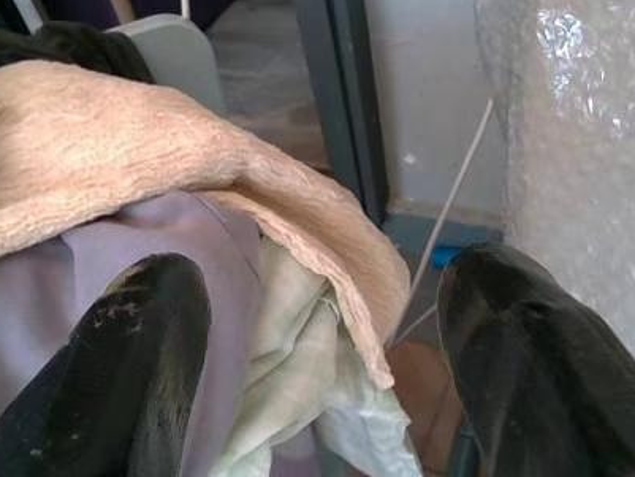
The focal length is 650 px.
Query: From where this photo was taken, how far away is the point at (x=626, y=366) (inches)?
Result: 2.7 inches.
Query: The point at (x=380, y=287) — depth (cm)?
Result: 26.8 centimetres.
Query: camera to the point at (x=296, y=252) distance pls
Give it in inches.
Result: 9.1 inches.
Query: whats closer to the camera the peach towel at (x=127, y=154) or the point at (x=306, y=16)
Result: The peach towel at (x=127, y=154).
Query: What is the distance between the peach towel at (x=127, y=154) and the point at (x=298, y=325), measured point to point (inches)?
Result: 3.4 inches.
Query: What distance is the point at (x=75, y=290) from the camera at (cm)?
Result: 19.0 centimetres.
